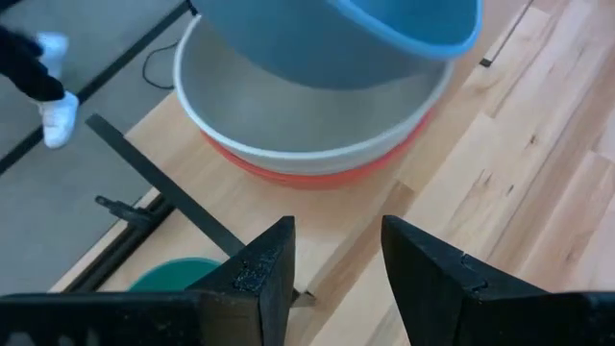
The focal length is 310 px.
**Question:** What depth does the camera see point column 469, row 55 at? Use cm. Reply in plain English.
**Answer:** The camera is separated from point column 469, row 55 by 27.4 cm.

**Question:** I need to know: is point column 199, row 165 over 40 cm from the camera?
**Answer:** no

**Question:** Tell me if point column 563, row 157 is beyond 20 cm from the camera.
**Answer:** yes

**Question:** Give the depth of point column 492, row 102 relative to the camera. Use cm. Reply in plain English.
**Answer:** From where the picture was taken, point column 492, row 102 is about 42.6 cm away.

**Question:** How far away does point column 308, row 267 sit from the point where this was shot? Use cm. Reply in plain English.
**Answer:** Point column 308, row 267 is at a depth of 21.3 cm.

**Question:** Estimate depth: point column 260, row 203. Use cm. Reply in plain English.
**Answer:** The distance from the camera to point column 260, row 203 comes out to 23.2 cm.

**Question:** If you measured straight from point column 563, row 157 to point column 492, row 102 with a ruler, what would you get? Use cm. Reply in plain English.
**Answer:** Point column 563, row 157 and point column 492, row 102 sit about 11.0 cm from each other.

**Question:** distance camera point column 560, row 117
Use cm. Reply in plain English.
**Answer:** The z-distance from the camera to point column 560, row 117 is 40.9 cm.

